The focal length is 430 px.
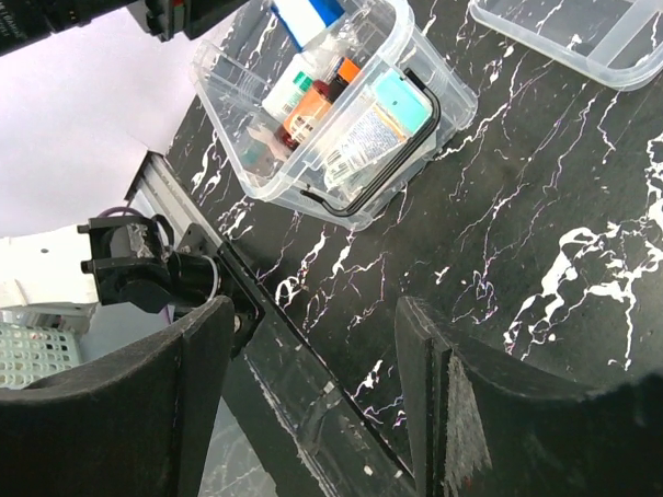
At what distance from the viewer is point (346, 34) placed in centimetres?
43.2

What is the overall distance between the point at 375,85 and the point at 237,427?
0.36m

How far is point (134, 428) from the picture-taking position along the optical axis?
0.07 m

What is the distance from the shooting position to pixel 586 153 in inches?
11.23

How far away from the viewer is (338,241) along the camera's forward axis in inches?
16.22

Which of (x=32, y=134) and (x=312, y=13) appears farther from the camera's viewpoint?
(x=32, y=134)

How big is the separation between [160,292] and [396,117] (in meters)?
0.28

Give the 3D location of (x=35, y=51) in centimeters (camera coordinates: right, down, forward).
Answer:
(-37.7, -25.0, 55.3)

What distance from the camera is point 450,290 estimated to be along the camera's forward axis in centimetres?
32.8

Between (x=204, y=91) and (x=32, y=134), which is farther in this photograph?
(x=32, y=134)

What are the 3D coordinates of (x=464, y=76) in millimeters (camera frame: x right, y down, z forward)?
(111, -144, 359)

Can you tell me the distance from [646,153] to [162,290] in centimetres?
41.6

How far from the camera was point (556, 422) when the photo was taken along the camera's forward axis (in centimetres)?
4.8

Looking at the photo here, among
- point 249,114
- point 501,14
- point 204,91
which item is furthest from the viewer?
point 249,114

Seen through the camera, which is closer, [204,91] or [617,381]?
[617,381]

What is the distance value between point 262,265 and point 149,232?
120 mm

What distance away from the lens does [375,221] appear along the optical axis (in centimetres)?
38.9

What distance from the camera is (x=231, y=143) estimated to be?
13.77 inches

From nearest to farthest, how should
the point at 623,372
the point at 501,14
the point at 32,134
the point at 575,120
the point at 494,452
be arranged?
the point at 494,452 < the point at 623,372 < the point at 575,120 < the point at 501,14 < the point at 32,134

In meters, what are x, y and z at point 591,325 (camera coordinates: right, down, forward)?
(0.161, 0.048, 0.262)

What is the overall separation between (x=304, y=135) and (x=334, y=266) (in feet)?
0.43

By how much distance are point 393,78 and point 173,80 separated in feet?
1.67

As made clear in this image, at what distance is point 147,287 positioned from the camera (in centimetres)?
42.1
